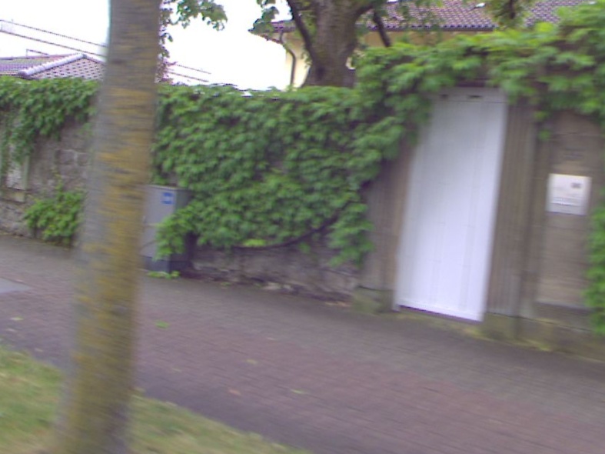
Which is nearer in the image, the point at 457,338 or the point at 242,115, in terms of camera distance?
the point at 457,338

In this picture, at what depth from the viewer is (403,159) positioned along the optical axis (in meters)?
7.45

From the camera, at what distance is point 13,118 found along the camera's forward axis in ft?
38.4

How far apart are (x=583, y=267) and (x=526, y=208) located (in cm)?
69

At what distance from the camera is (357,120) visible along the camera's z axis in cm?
789

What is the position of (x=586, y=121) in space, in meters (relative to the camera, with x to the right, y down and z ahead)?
(2.47, -0.88, 6.33)

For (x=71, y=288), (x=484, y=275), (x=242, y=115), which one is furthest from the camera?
(x=242, y=115)

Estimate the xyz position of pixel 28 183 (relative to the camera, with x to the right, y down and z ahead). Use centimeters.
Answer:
(-398, -62, 1168)

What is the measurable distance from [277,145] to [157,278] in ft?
6.48

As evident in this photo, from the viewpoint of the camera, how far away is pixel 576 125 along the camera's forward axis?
251 inches

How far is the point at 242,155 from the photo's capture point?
8.69 m

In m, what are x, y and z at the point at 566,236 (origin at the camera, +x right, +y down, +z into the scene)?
(2.31, 0.08, 6.39)

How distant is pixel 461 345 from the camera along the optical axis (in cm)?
636

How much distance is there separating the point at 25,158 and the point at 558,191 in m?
8.09

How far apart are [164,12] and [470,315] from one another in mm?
4895

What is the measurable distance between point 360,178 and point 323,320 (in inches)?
59.1

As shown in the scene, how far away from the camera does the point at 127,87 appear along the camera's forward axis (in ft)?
10.1

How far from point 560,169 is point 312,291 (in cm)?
298

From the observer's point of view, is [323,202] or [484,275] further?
[323,202]

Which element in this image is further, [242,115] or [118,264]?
[242,115]

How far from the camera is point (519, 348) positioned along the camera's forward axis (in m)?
6.41

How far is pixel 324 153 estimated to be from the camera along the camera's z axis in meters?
8.10

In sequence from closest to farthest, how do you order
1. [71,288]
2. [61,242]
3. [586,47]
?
[586,47] → [71,288] → [61,242]
